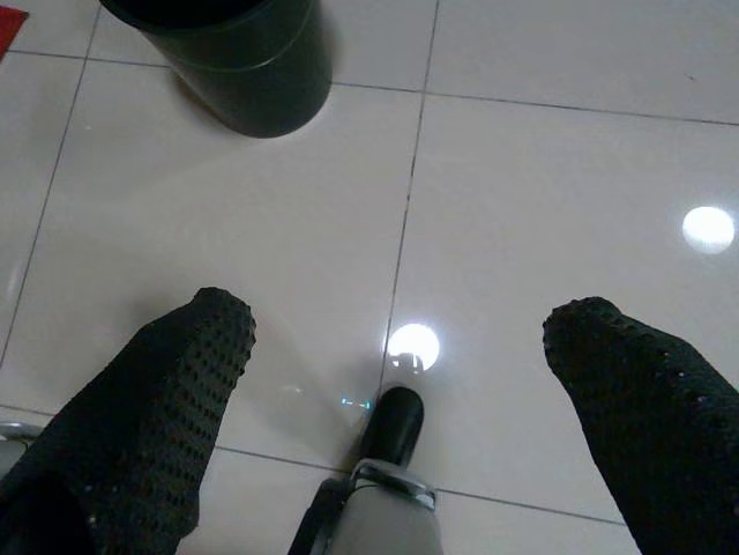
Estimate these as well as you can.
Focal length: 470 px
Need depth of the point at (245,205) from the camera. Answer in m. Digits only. 0.709
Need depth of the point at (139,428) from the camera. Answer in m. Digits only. 0.061
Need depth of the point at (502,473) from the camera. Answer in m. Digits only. 0.611
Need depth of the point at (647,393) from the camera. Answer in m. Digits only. 0.071
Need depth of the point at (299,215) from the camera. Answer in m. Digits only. 0.698
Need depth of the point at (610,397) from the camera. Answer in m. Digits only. 0.081
